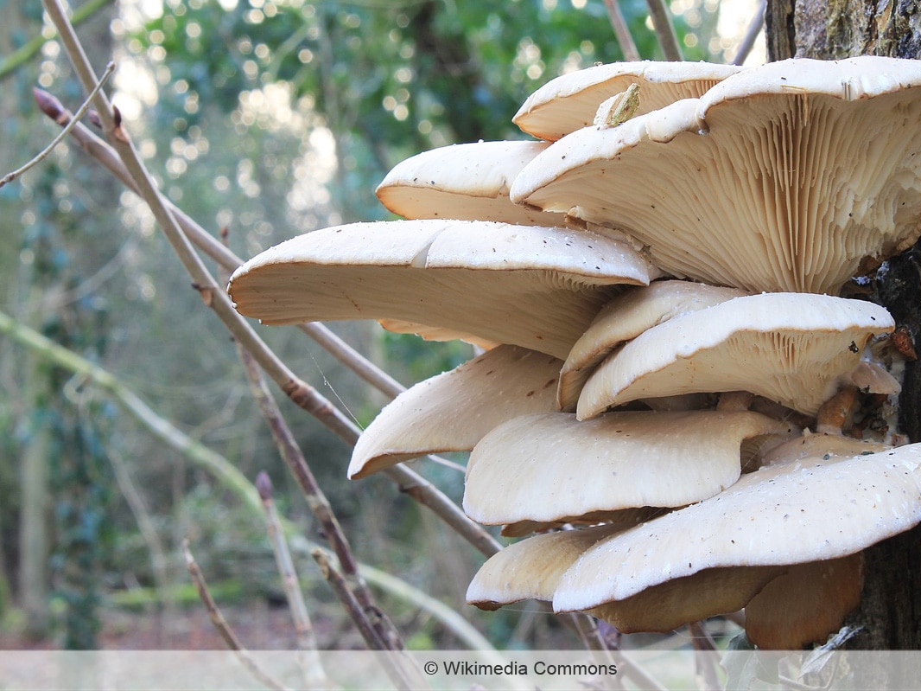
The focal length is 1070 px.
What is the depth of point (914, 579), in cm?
25.1
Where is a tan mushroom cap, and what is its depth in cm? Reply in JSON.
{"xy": [769, 171], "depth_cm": 23.7}
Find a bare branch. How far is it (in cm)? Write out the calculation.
Pixel: (323, 515)
Edges: (240, 348), (388, 649)
Apparent size = sqrt((388 - 240)^2 + (649 - 348)^2) = 335 px
Actual size ≈ 9.8 cm
Distance from the camera = focal length * actual size / apparent size = 1070 * 9.8 / 335 = 31.3 cm
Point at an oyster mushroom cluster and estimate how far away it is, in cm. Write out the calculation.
Pixel: (659, 331)
Edges: (243, 312), (890, 318)
Apparent size = sqrt((890 - 243)^2 + (318 - 312)^2) = 647 px
Actual size ≈ 14.4 cm
Distance from the camera = focal length * actual size / apparent size = 1070 * 14.4 / 647 = 23.8 cm
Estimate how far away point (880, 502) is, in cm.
20.5
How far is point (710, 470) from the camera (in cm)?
22.8
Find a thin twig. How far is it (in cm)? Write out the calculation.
Pixel: (216, 248)
Edges: (38, 99), (396, 394)
Apparent size = sqrt((396 - 38)^2 + (394 - 99)^2) = 464 px
Actual size ≈ 13.5 cm
Distance from the camera = focal length * actual size / apparent size = 1070 * 13.5 / 464 = 31.1 cm
